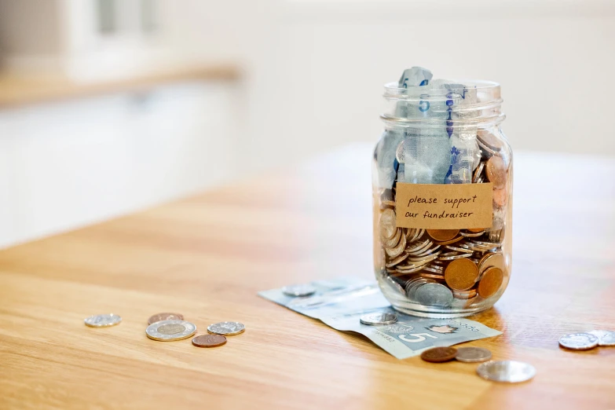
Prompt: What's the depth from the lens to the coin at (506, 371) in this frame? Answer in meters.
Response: 0.609 meters.

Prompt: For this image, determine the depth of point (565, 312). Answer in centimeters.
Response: 70.2 centimeters.

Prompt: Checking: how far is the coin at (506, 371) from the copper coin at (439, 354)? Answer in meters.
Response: 0.037 meters.

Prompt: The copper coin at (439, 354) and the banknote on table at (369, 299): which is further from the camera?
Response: The banknote on table.

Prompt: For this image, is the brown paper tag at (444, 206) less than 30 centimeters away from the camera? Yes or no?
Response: No.

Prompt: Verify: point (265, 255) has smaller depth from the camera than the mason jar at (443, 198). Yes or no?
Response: No.

